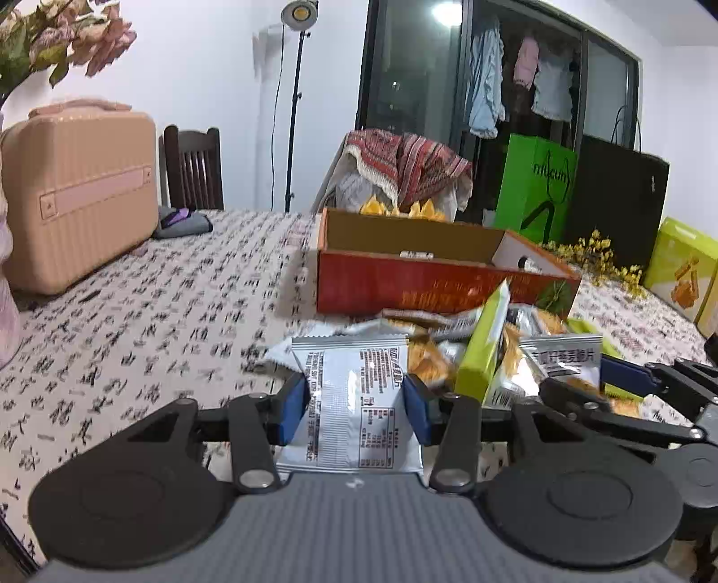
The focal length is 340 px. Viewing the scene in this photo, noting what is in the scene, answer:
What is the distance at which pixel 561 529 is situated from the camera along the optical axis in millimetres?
38

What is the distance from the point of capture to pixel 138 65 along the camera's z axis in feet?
1.754

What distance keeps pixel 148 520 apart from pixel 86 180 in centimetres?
47.7

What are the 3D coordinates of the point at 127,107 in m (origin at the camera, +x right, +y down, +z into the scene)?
(-0.378, -0.316, 0.391)

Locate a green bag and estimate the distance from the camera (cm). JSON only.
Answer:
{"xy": [534, 193], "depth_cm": 66.1}

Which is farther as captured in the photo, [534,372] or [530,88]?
[530,88]

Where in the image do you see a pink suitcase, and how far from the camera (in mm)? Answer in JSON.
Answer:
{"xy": [76, 197], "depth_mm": 311}

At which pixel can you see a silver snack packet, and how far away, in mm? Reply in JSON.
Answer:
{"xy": [355, 386], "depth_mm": 152}

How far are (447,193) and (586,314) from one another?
101.0 centimetres

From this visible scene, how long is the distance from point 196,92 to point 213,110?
201mm

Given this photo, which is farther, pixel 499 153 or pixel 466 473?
pixel 499 153

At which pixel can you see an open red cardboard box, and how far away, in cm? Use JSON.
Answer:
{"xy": [440, 278], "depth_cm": 34.5}

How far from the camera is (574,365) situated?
192 millimetres

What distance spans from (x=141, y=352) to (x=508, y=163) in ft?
2.643

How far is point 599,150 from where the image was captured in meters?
0.601

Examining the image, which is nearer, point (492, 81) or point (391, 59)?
point (391, 59)

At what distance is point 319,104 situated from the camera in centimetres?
170.4

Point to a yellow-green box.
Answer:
(682,269)

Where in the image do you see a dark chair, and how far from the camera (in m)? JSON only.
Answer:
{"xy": [193, 171], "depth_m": 0.971}

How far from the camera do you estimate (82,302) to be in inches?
12.43

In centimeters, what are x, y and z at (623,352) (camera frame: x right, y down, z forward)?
(35.6, 7.2, 33.9)

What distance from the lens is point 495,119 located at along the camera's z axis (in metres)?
2.330

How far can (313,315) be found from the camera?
0.358 m
